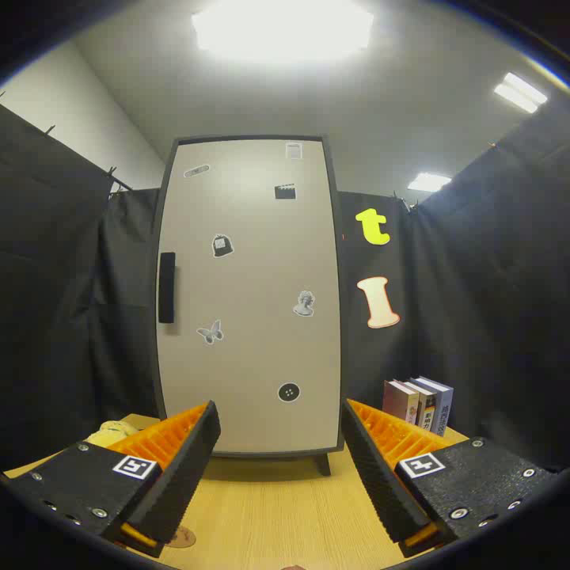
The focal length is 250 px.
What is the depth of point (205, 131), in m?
1.766
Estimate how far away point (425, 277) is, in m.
1.088
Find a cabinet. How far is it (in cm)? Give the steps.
Position in the image: (251, 297)
Edges: (157, 298), (339, 294)
Size in pixels = √((339 - 157)² + (298 - 294)²) = 182 px
True size ≈ 35.0 cm
Distance = focal length × true size / size in pixels = 250 × 35.0 / 182 = 48.1 cm
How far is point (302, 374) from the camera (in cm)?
45.7
